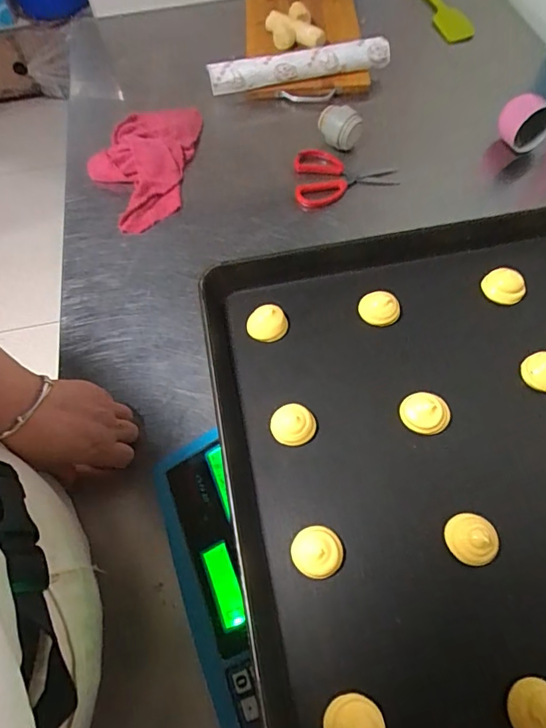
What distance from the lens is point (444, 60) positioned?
2.477ft

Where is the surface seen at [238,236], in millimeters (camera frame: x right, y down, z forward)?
(-45, -166, 607)

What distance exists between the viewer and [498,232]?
0.41 metres

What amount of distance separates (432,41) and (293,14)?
23.3 centimetres

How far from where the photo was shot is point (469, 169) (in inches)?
26.18

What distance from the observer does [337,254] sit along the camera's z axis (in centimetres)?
40.7

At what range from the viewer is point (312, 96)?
71.4cm

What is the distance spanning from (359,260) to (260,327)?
10.9cm

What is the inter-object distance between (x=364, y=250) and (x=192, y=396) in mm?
234

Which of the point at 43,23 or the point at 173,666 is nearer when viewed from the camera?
the point at 173,666

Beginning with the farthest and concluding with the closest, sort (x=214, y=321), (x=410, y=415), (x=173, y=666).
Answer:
1. (x=173, y=666)
2. (x=214, y=321)
3. (x=410, y=415)

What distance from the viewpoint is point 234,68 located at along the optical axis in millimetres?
682

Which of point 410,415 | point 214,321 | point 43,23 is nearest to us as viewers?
point 410,415

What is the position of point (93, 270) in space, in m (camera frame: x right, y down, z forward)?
(-0.226, -0.118, 0.587)

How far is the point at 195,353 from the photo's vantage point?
0.53 m

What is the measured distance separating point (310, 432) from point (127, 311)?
0.31 metres

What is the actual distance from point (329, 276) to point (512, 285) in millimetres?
154

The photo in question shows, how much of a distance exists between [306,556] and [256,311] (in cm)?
19.4

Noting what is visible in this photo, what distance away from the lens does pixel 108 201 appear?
66.0cm

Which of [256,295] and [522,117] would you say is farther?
[522,117]

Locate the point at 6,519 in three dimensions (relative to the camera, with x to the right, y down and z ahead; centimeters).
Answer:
(-15.9, 9.3, 27.9)

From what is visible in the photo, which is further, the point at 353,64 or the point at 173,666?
the point at 353,64

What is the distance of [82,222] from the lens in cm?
63.5
